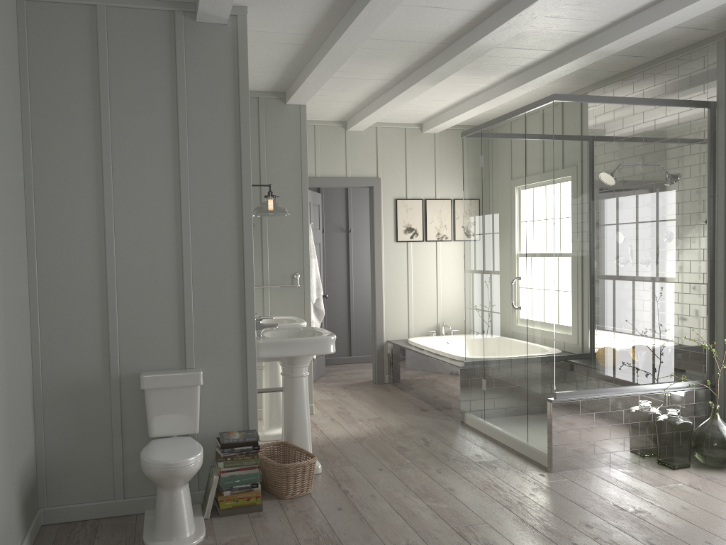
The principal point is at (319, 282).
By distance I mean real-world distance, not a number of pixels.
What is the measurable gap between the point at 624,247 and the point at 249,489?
9.16ft

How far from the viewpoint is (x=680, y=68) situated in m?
4.41

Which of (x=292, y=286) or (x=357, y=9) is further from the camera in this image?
(x=292, y=286)

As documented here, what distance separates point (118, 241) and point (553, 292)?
2.63 meters

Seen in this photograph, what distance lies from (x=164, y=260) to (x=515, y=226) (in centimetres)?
241

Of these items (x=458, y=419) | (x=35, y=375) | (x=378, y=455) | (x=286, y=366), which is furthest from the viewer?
(x=458, y=419)

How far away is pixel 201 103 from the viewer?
11.3ft

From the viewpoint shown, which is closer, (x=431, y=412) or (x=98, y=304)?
(x=98, y=304)

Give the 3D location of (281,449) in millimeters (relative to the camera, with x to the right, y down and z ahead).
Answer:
(-239, 1065, 3995)

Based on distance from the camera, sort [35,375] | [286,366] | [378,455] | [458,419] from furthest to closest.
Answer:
1. [458,419]
2. [378,455]
3. [286,366]
4. [35,375]

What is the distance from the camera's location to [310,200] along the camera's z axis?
269 inches

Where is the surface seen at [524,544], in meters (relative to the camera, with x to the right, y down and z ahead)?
(0.98, 1.25, 2.98)

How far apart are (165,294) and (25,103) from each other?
1.21m

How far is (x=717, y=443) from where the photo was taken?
3878 mm

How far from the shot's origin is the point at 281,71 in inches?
186

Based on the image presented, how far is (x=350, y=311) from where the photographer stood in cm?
798

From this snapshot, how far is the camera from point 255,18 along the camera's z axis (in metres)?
3.64

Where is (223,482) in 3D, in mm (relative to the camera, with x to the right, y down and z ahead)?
(-512, 1072, 3351)

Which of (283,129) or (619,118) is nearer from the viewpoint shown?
(619,118)

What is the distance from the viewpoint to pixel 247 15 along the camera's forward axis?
361 centimetres

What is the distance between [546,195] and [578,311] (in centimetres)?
76

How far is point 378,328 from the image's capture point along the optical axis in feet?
21.9

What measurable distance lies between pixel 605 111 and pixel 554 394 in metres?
1.82
